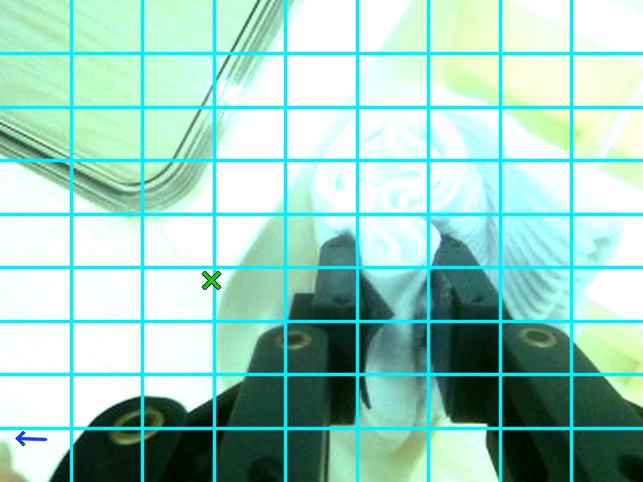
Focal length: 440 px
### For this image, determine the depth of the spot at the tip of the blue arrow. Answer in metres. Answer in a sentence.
I'd estimate 0.193 m.

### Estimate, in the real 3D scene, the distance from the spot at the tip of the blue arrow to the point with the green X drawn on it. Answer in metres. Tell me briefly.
About 0.108 m, straight-line.

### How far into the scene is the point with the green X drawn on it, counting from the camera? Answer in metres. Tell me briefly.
Around 0.182 m.

